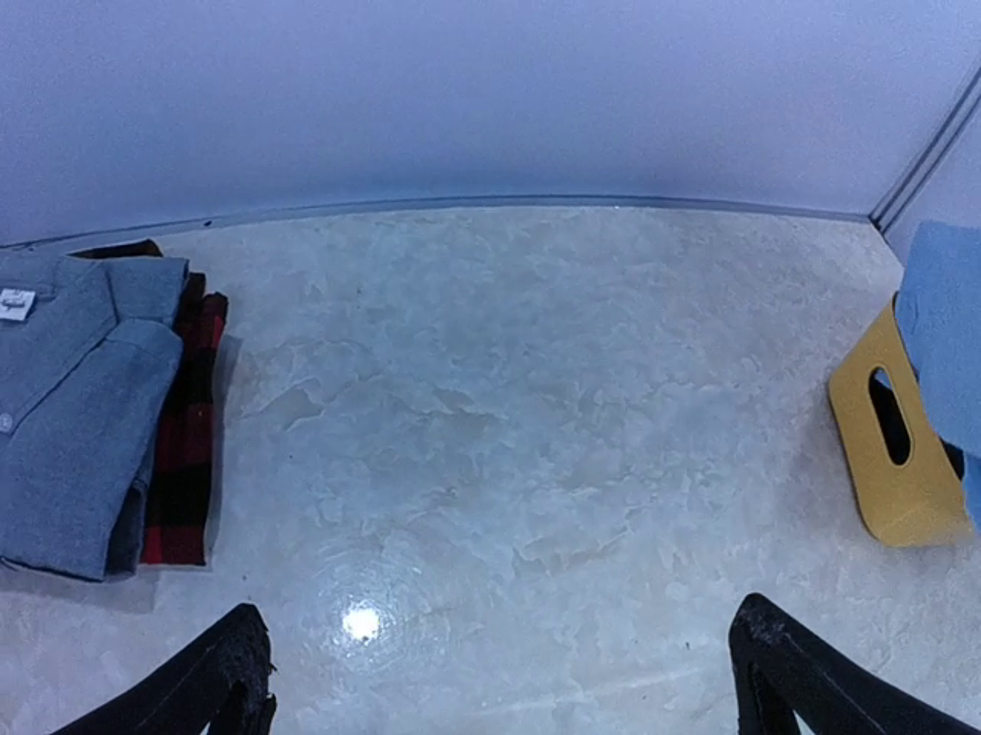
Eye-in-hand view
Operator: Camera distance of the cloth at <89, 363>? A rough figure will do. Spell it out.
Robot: two hundred seventy millimetres
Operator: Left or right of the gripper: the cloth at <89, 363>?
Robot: left
